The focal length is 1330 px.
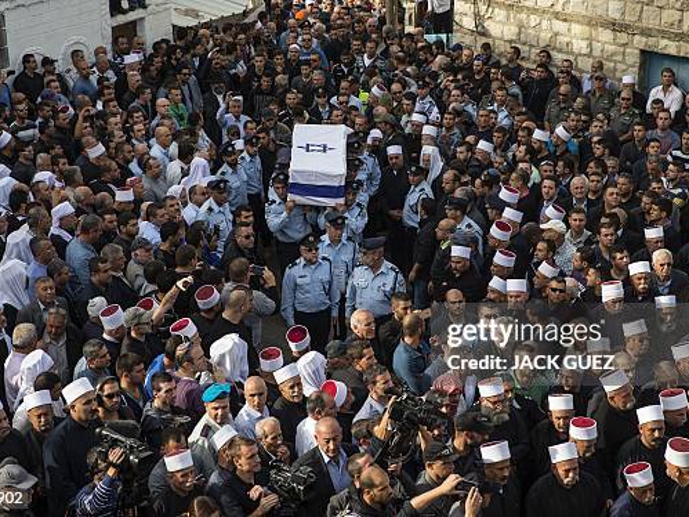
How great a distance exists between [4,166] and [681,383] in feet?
24.8

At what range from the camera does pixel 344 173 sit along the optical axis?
42.8 feet

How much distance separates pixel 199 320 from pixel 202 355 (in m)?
1.02

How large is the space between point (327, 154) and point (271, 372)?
4.10m

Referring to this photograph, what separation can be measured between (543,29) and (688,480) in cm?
1280

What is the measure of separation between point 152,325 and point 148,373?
0.91 m

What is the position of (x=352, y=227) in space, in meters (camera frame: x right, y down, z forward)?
(0.08, -0.30, 12.74)

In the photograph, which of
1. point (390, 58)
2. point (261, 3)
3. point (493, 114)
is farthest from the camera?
point (261, 3)

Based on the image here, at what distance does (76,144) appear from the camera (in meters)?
15.1

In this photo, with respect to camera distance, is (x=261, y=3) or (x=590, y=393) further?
(x=261, y=3)

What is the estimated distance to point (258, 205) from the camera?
48.6 ft

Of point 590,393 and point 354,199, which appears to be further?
point 354,199

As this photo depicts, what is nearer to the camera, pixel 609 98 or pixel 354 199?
pixel 354 199

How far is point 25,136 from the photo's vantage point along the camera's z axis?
14841mm

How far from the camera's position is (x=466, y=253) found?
37.2 ft

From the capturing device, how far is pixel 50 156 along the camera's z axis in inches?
544

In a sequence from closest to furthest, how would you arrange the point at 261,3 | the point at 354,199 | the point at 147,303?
the point at 147,303 → the point at 354,199 → the point at 261,3

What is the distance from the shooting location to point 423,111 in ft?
53.4

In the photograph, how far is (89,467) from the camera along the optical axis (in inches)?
311

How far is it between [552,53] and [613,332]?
1009 centimetres

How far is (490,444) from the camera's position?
8.20 metres

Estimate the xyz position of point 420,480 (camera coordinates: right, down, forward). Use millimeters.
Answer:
(459, 1338, 8012)

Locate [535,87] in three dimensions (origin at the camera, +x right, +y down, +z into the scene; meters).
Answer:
(2.56, -2.29, 17.84)
